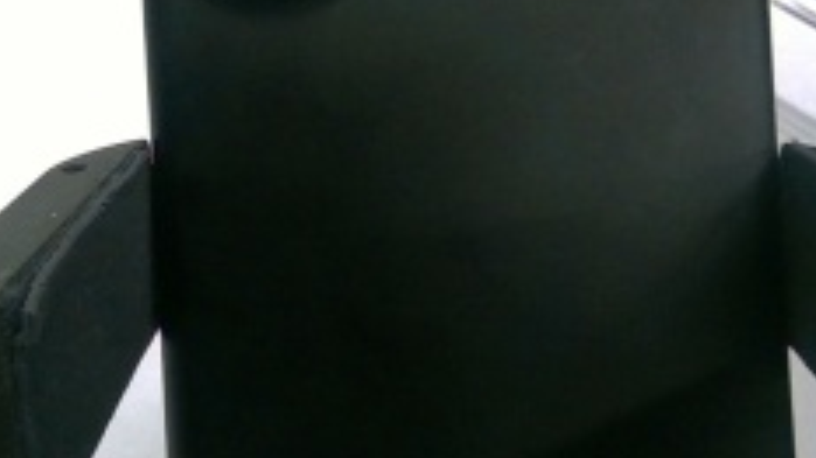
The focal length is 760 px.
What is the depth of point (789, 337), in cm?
8.7
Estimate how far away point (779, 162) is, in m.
0.088
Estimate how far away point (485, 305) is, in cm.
8.8
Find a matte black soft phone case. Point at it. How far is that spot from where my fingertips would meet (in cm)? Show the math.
Where the fingertips would meet: at (449, 188), depth ≈ 11.2 cm
Matte black soft phone case: at (471, 319), depth ≈ 8.8 cm
Ahead = object depth - fingertip depth = 8.8 - 11.2 = -2.4 cm
Right of the fingertips ≈ 0.0 cm
Down from the fingertips ≈ 1.5 cm
Total distance = √(ahead² + right² + down²) = √((-2.4)² + 0.0² + 1.5²) = 2.8 cm
